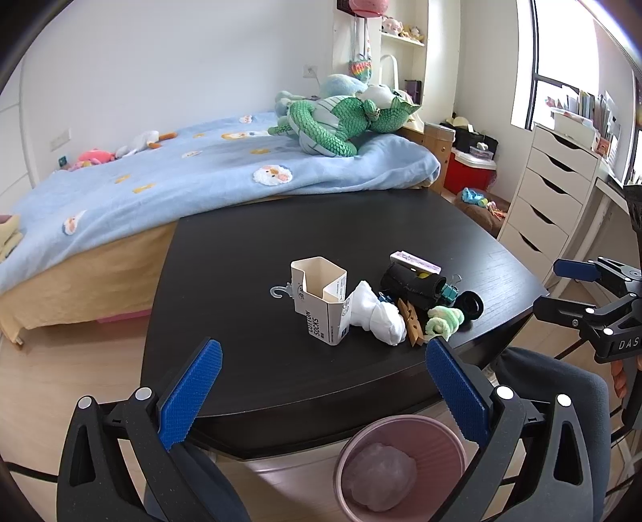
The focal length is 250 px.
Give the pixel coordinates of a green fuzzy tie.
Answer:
(443,320)

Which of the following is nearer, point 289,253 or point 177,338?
point 177,338

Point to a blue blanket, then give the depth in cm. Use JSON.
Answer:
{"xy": [201, 177], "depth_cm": 47.2}

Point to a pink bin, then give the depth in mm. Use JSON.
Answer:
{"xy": [401, 468], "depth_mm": 371}

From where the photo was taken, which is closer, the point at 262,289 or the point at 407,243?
the point at 262,289

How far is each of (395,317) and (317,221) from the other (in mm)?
246

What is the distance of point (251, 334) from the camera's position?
0.800ft

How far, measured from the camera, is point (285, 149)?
2.404 feet

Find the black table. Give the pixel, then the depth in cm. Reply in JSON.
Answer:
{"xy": [249, 225], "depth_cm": 40.5}

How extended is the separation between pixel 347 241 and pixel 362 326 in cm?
16.9

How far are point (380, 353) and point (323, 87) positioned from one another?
2.719ft

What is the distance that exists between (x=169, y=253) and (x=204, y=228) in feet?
0.267

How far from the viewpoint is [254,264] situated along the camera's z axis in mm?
328

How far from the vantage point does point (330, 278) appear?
0.774 ft

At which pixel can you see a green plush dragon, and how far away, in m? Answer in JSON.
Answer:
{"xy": [341, 121], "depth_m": 0.543}

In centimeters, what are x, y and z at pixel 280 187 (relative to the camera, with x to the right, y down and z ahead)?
(-8.7, -17.0, 47.4)

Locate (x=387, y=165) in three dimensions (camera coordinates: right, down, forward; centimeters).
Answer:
(15.4, -25.8, 54.7)

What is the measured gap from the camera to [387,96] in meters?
0.531

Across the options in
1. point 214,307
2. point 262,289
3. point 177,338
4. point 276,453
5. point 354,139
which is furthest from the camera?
point 354,139

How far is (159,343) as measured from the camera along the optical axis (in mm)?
223

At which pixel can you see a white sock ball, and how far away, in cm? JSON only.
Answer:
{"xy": [377, 313], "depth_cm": 22.6}

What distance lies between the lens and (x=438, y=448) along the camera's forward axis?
31.9 cm

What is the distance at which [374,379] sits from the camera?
21.0cm
